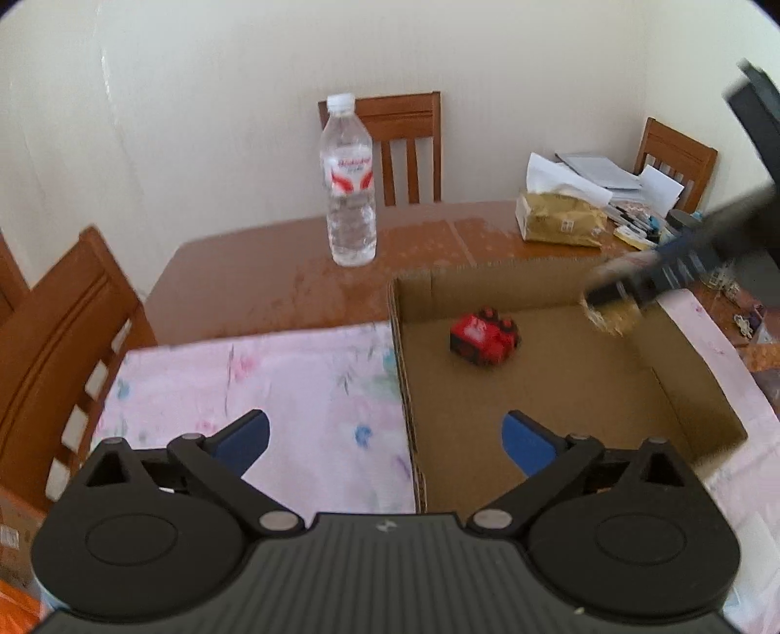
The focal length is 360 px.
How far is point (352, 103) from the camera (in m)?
0.359
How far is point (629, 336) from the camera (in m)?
0.320
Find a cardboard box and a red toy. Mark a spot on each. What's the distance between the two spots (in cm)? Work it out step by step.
Cardboard box: pixel (578, 379), depth: about 29.6 cm
Red toy: pixel (483, 337), depth: about 30.2 cm
Gap across the image: about 10.0 cm
Depth gap = 30.2 - 29.6 = 0.6 cm
Straight-line distance = sqrt(gap across the image^2 + depth gap^2) = sqrt(10.0^2 + 0.6^2) = 10.0 cm
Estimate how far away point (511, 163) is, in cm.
119.5
